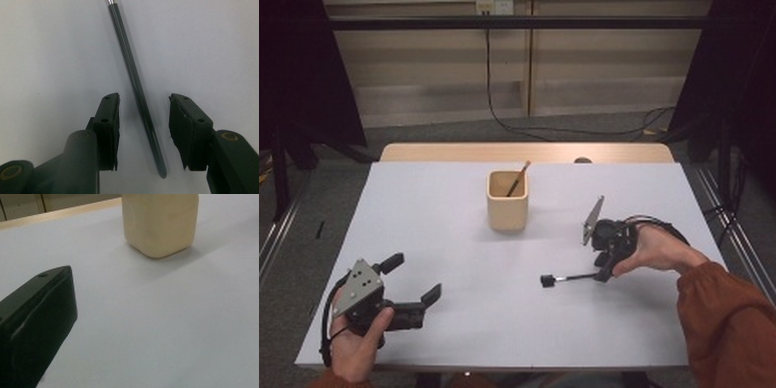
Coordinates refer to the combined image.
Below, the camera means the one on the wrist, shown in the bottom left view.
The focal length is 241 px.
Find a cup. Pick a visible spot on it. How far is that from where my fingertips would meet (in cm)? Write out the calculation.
Where the fingertips would meet: pixel (188, 272), depth ≈ 11.2 cm
Cup: pixel (160, 209), depth ≈ 27.4 cm
Forward = object depth - fingertip depth = 27.4 - 11.2 = 16.2 cm
Right of the fingertips ≈ -1.6 cm
Down from the fingertips ≈ -6.2 cm
Distance = sqrt(forward^2 + right^2 + down^2) = sqrt(16.2^2 + (-1.6)^2 + (-6.2)^2) = 17.4 cm
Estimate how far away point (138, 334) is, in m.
0.213
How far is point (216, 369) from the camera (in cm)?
18.6
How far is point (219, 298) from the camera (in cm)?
25.6
